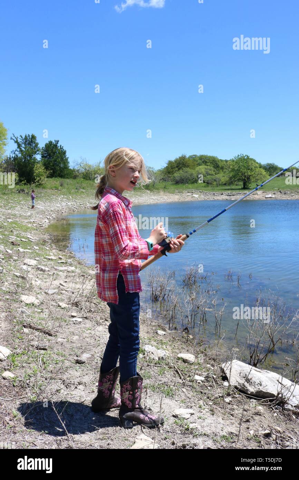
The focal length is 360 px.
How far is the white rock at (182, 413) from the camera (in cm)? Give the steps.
Endpoints: (173, 412), (193, 414)
Actual span ~ 17.8 cm
Apparent span = sqrt((193 - 173)**2 + (414 - 412)**2) = 20 px
Distance = focal length * actual span / apparent span = 360 * 17.8 / 20 = 320.4 cm
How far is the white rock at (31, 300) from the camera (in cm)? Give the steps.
Endpoints: (20, 299), (39, 301)
Actual span ~ 27.8 cm
Apparent span = sqrt((39 - 20)**2 + (301 - 299)**2) = 19 px
Distance = focal length * actual span / apparent span = 360 * 27.8 / 19 = 526.7 cm
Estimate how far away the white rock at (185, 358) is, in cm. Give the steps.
Endpoints: (177, 356), (195, 359)
Actual span ~ 22.9 cm
Apparent span = sqrt((195 - 177)**2 + (359 - 356)**2) = 18 px
Distance = focal length * actual span / apparent span = 360 * 22.9 / 18 = 458.0 cm
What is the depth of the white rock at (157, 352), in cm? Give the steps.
Endpoints: (143, 348), (167, 356)
Actual span ~ 30.2 cm
Apparent span = sqrt((167 - 143)**2 + (356 - 348)**2) = 25 px
Distance = focal length * actual span / apparent span = 360 * 30.2 / 25 = 434.9 cm
